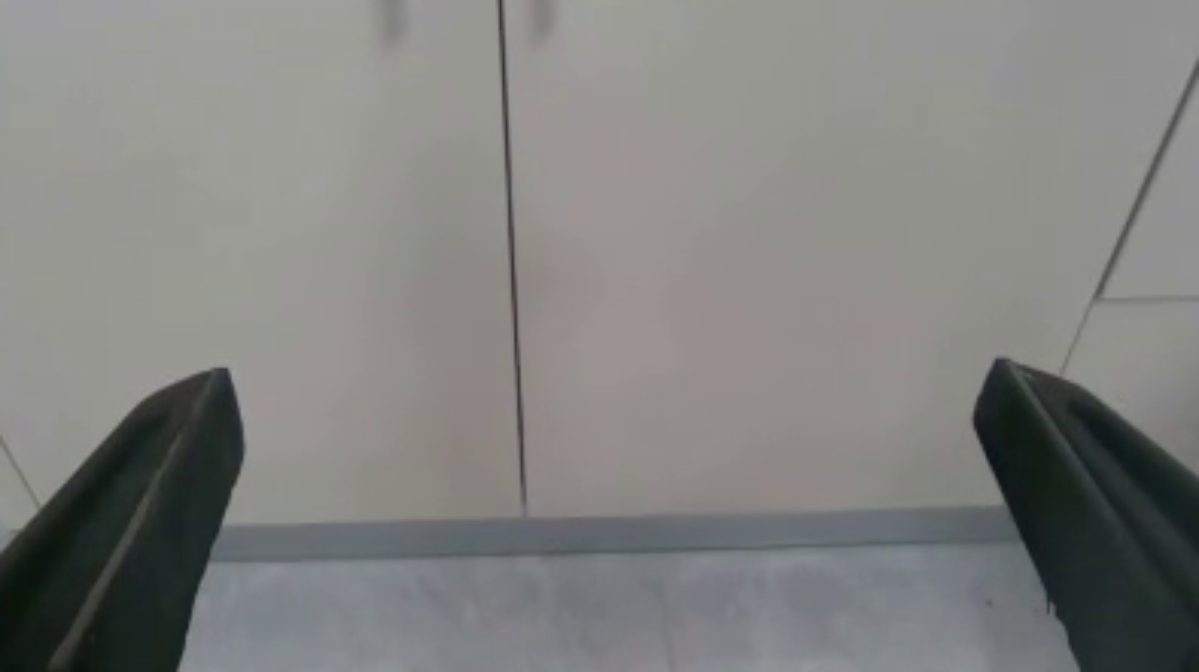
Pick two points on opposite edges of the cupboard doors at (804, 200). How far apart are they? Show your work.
Actual size ≈ 41.9 cm
Edge pixels: (515, 200), (1130, 200)
Size in the image = 1130 - 515 = 615 px
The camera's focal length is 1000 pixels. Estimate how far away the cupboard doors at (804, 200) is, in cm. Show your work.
Depth = focal length · actual size / size in the image = 1000 · 41.9 / 615 = 68.1 cm
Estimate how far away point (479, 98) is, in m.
0.605
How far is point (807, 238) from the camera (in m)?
0.686
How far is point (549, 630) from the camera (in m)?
0.945
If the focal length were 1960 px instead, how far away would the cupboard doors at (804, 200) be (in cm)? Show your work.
Depth = focal length · actual size / size in the image = 1960 · 41.9 / 615 = 133.5 cm
